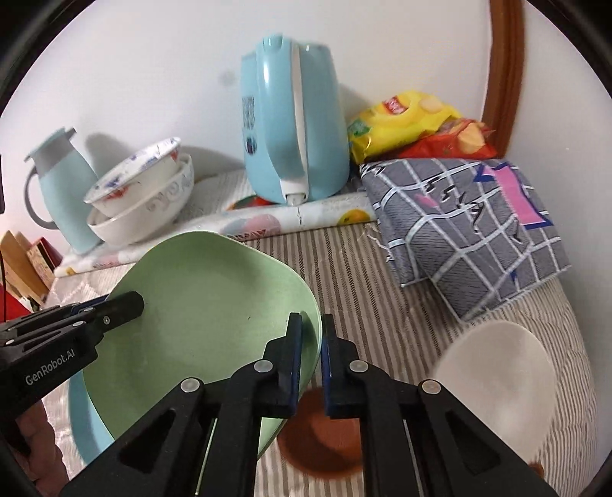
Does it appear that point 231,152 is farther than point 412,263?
Yes

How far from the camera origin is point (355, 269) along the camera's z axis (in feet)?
0.785

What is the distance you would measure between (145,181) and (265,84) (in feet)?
0.639

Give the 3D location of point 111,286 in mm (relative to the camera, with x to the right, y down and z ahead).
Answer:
(-291, 39, 250)

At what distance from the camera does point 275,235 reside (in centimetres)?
27.1

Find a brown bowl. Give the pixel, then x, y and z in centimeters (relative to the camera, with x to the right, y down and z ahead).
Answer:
[321, 447], at (0.8, 13.4, 12.9)

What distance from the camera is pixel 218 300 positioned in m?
0.152

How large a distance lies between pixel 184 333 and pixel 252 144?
22.0 centimetres

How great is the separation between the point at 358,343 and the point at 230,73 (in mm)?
413

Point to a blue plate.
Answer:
[86, 421]

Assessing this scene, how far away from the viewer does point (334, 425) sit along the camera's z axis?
0.460 feet

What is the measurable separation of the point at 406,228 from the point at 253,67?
235mm

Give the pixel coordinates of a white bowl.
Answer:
[497,379]

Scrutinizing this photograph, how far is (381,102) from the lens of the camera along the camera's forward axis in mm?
305

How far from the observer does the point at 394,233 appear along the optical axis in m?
0.221

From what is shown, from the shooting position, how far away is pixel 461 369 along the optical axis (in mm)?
128

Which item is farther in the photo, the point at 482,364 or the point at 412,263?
the point at 412,263

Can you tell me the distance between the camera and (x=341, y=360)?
86 millimetres

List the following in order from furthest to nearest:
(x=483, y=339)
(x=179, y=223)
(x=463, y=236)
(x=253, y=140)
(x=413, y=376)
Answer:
1. (x=179, y=223)
2. (x=253, y=140)
3. (x=463, y=236)
4. (x=413, y=376)
5. (x=483, y=339)

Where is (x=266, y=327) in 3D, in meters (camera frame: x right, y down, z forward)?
(-0.027, 0.041, 0.138)
